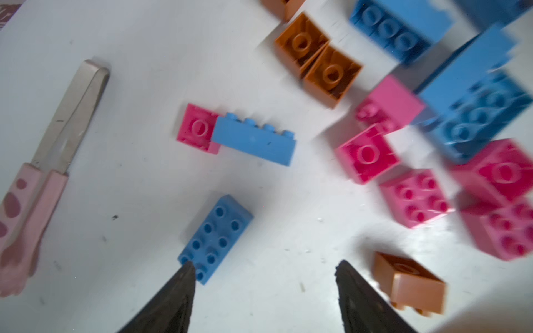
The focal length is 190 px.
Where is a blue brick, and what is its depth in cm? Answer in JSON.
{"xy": [228, 219], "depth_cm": 15.3}
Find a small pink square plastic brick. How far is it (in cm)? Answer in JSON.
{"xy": [367, 156], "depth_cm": 14.0}
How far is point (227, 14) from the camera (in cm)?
18.1
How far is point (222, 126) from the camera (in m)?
0.14
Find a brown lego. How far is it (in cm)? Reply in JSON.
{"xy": [413, 288], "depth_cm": 12.2}
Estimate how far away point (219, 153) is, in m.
0.18
